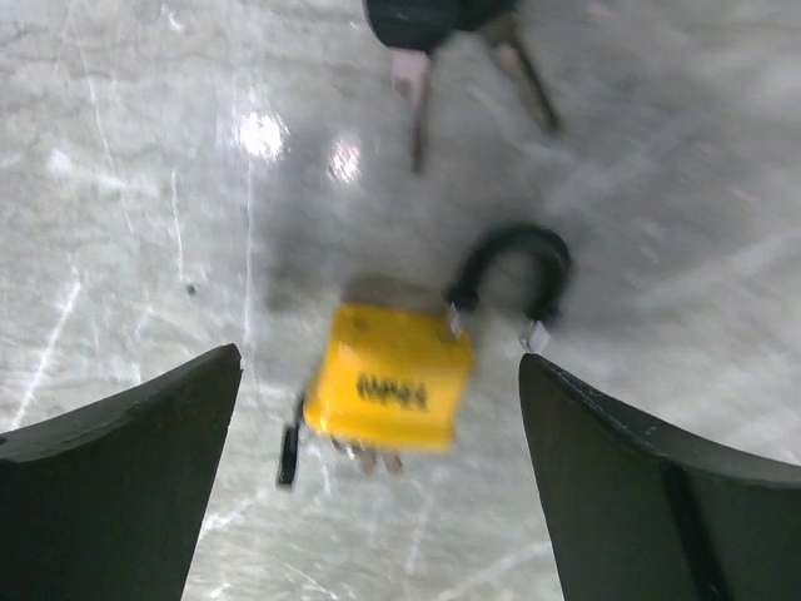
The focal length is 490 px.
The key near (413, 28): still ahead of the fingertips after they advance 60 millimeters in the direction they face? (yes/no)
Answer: no
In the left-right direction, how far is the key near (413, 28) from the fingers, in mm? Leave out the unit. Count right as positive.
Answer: 9
